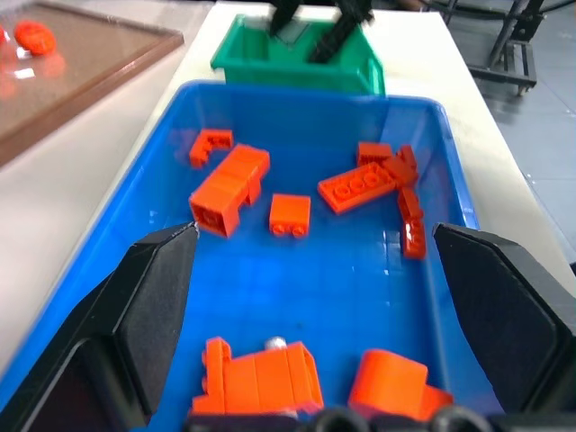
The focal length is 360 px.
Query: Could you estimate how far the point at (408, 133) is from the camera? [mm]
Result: 318 mm
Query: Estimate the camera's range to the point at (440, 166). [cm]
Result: 25.9 cm
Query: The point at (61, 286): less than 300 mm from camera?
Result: Yep
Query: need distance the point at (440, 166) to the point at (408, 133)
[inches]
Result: 2.7 in
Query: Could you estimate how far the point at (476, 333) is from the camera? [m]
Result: 0.079 m
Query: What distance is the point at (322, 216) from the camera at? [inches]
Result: 11.0 in
